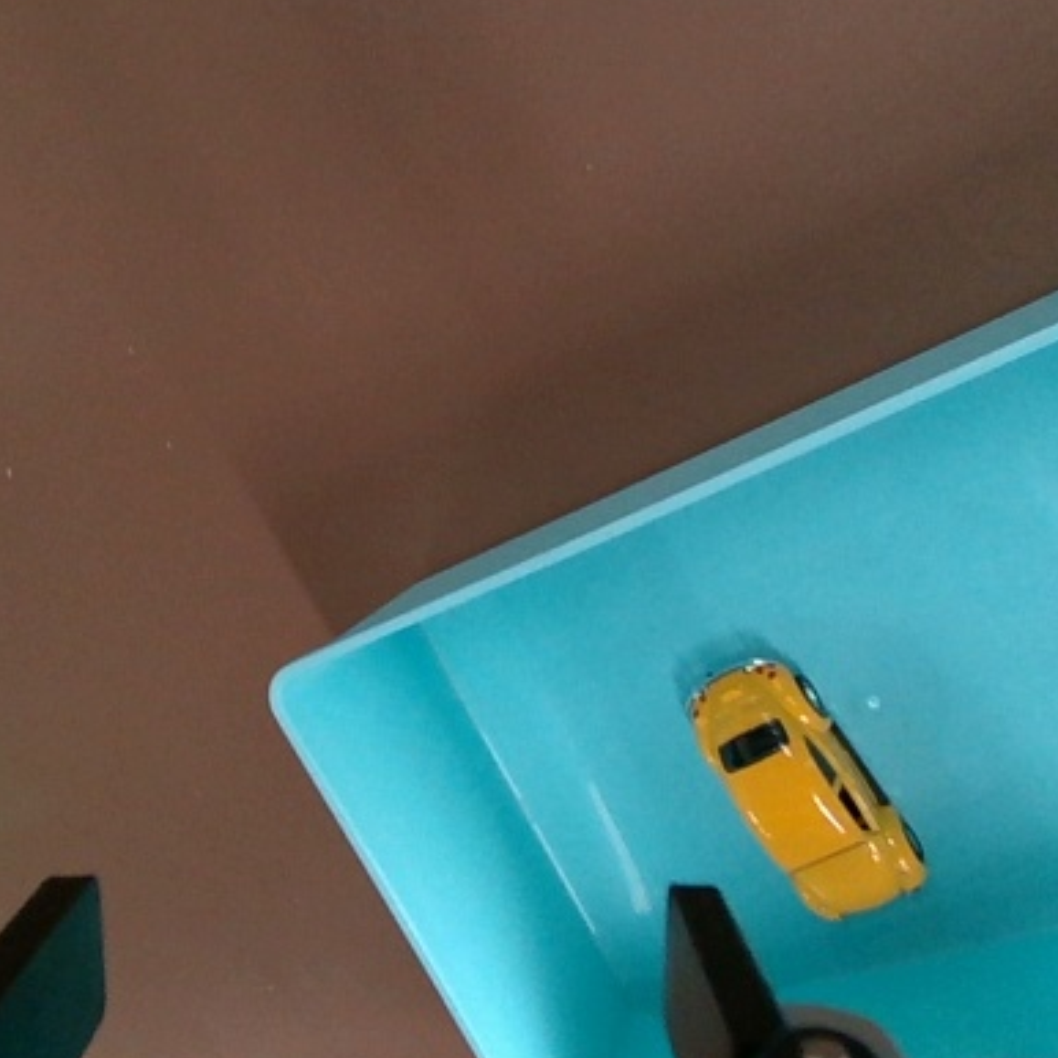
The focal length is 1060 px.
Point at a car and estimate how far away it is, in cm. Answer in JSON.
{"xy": [807, 790], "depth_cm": 37.3}
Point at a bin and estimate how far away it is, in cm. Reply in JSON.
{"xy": [511, 774], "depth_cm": 45.3}
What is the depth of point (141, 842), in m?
0.533
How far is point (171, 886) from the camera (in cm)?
53.5
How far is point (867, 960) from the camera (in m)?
0.427
